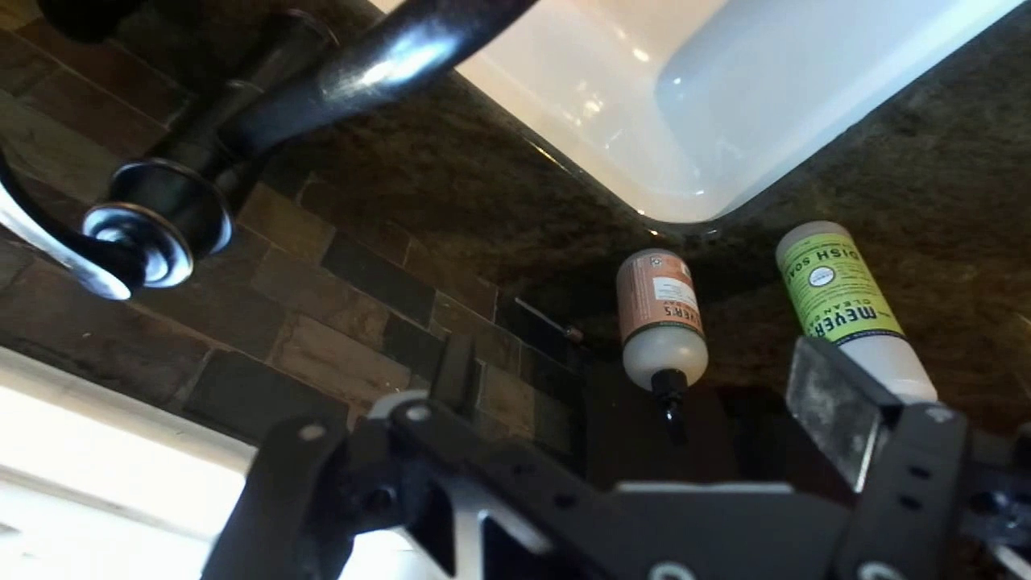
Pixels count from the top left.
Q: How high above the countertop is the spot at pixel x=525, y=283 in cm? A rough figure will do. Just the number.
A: 0
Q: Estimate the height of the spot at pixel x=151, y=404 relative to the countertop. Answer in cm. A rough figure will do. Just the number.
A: 25
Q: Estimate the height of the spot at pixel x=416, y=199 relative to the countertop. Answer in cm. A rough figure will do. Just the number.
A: 0
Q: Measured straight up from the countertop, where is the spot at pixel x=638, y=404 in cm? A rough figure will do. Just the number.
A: 11
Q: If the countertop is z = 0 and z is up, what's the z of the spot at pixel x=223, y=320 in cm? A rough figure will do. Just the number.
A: 18
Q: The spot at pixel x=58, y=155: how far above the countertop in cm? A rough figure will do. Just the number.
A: 12
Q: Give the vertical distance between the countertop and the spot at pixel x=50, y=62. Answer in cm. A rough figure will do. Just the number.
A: 5
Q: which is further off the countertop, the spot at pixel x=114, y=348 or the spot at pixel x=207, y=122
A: spot at pixel x=114, y=348
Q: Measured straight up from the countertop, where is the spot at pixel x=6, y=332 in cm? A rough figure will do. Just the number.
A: 24
